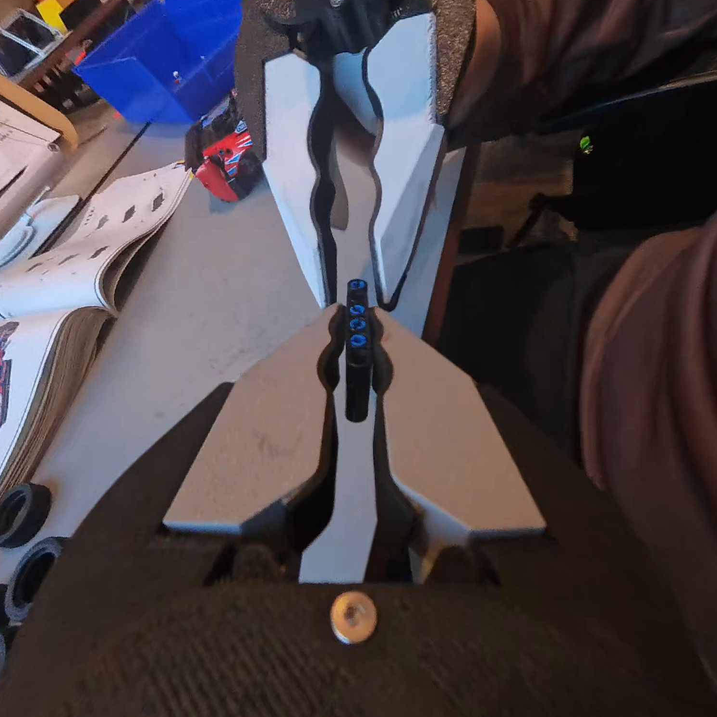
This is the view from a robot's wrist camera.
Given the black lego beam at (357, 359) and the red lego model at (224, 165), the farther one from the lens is the red lego model.
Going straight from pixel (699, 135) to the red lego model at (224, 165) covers 31.6 inches.
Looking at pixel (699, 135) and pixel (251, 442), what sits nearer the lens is pixel (251, 442).
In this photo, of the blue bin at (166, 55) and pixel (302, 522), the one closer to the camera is pixel (302, 522).
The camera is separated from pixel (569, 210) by 36.3 inches.
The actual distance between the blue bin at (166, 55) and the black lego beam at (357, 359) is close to 35.9 inches.
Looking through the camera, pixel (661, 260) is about 10.7 inches away.
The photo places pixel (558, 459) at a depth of 3.0 inches.
